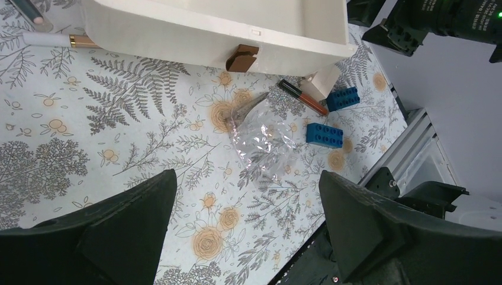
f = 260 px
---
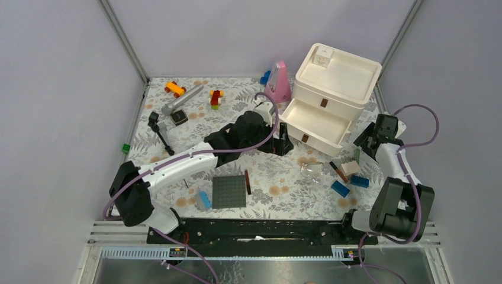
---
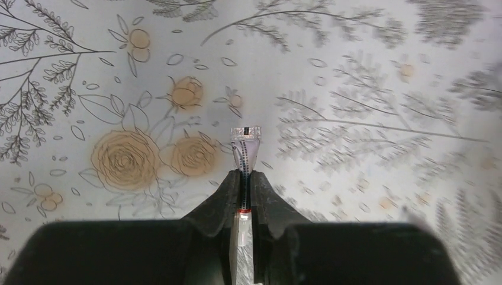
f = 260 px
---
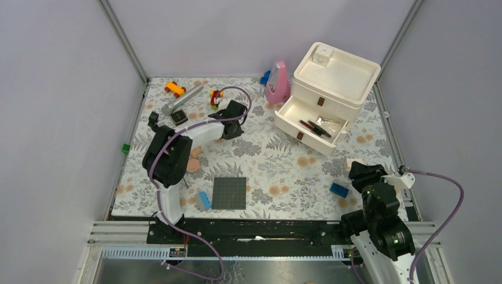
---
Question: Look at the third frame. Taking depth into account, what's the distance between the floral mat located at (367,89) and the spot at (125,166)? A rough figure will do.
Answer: I'd say 16 cm.

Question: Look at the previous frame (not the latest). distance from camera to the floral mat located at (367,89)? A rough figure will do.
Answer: The depth is 17 cm.

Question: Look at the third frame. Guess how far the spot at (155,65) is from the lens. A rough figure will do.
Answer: 15 cm.

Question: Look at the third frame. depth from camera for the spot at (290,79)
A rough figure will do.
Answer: The depth is 16 cm.

